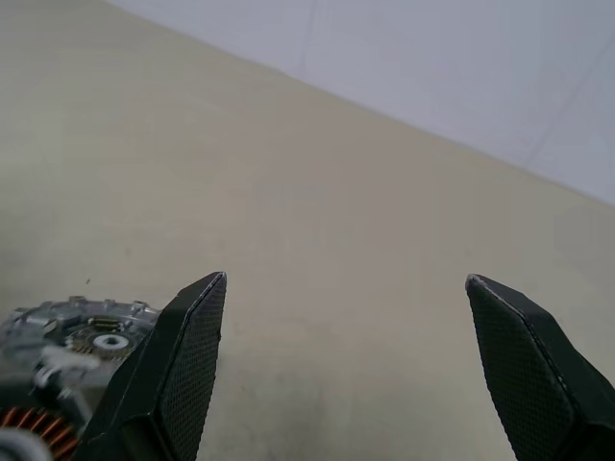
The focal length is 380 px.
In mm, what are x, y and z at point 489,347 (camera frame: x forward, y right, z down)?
(91, 45, 29)

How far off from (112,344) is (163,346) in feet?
0.314

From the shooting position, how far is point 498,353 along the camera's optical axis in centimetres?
8.6

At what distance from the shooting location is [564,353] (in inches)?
2.72

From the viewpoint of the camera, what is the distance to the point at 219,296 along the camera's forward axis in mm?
100

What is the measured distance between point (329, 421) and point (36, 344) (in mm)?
126

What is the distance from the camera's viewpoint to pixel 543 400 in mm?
68

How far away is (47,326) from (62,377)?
0.092 feet

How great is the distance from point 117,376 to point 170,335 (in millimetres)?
11

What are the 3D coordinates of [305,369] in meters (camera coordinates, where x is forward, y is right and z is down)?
(0.197, 0.001, 0.073)

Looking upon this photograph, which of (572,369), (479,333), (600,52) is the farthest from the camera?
(600,52)

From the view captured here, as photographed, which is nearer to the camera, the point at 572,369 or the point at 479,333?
the point at 572,369

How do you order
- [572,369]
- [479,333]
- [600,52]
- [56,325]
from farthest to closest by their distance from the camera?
1. [600,52]
2. [56,325]
3. [479,333]
4. [572,369]

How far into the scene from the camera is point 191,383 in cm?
7.6

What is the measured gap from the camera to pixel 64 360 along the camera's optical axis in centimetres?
13.6

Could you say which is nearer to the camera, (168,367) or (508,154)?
(168,367)

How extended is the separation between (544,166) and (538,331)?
554 mm

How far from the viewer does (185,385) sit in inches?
2.86

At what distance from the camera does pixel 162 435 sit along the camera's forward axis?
0.063 m

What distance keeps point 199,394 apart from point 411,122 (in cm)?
55.5

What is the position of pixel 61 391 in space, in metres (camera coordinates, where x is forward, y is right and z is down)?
(0.128, -0.083, 0.055)

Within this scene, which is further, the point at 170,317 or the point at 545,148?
the point at 545,148

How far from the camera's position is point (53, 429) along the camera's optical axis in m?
0.121
